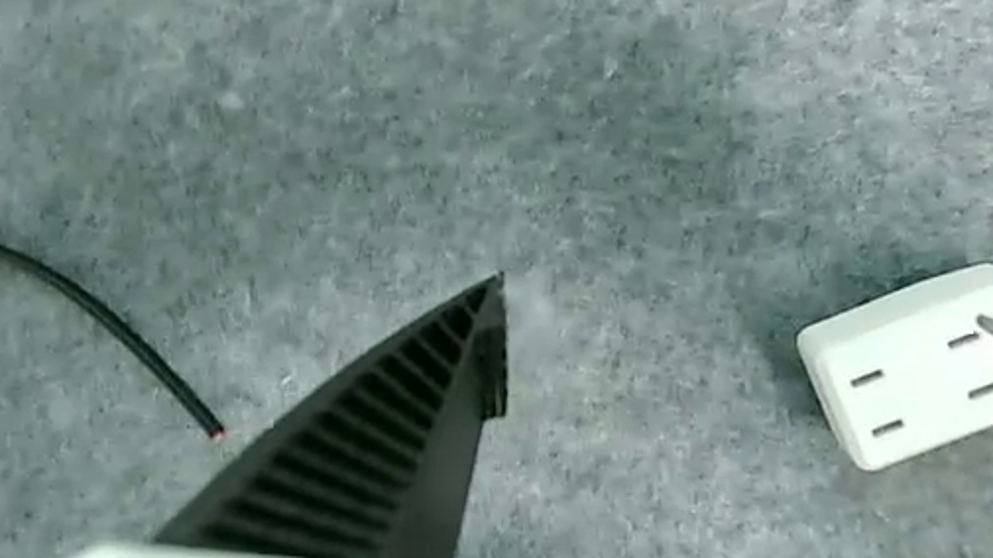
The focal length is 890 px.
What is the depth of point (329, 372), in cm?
22.4
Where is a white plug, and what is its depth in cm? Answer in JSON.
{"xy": [907, 378], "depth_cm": 18.9}
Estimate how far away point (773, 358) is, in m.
0.21
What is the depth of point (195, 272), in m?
0.23
